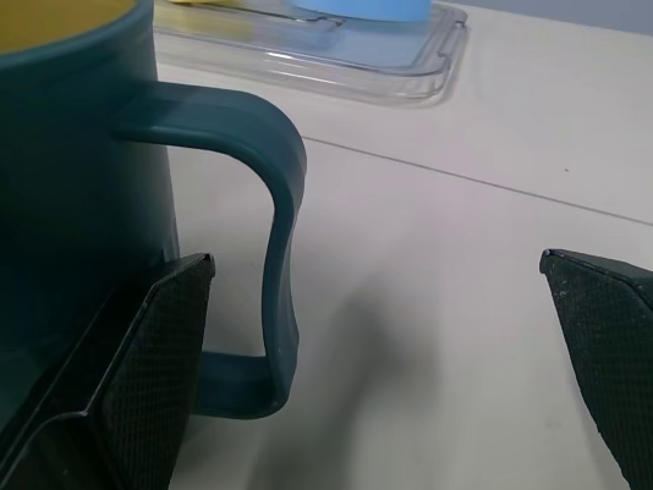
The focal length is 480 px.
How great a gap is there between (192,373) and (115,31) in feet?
0.178

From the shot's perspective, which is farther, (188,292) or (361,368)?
(361,368)

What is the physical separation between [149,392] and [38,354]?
0.025 meters

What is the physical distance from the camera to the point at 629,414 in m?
0.071

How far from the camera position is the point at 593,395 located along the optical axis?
8.1 centimetres

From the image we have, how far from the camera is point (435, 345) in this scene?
13.9 cm

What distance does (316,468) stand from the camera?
0.109 m

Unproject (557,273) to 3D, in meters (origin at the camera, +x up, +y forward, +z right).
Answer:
(-0.006, 0.095, 0.046)

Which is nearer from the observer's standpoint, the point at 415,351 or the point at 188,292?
the point at 188,292

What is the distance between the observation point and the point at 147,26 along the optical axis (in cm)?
7.3

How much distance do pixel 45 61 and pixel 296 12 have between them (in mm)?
354

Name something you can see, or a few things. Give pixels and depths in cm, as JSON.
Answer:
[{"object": "handle", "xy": [278, 262], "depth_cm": 9.0}]

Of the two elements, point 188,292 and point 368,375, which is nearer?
point 188,292

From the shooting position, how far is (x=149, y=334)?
0.221ft

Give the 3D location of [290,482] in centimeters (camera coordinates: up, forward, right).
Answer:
(-5.2, 10.5, -0.8)

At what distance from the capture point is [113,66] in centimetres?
6.8

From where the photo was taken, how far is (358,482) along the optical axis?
4.23 inches

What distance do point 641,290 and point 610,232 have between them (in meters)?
0.144
